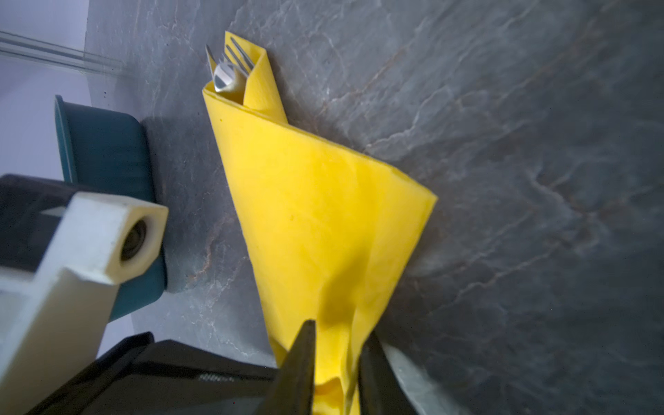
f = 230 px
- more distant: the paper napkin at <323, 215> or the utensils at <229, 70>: the utensils
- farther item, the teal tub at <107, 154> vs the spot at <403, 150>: the teal tub at <107, 154>
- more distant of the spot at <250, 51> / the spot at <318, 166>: the spot at <250, 51>
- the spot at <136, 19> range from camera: 25.9 cm
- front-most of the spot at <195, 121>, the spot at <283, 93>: the spot at <283, 93>
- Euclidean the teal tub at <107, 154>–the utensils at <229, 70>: 22.3 cm
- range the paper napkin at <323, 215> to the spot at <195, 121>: 15.8 cm
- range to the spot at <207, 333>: 22.6 cm
